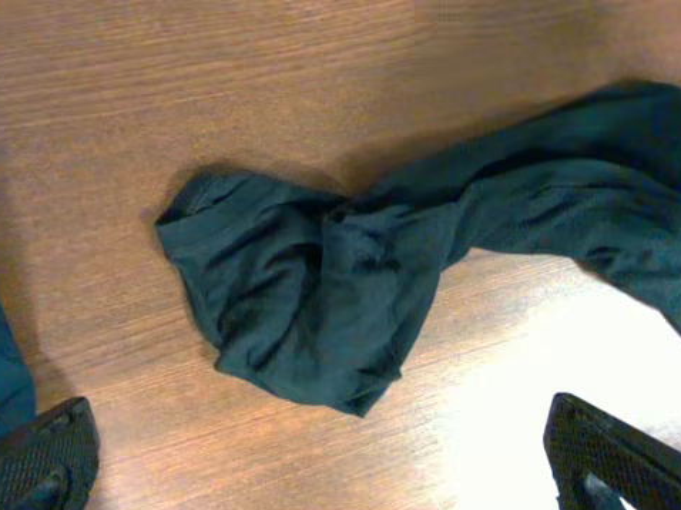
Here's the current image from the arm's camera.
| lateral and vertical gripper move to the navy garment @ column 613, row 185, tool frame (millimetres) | 235 right / 40 down |
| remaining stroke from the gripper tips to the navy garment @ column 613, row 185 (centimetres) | 29 |
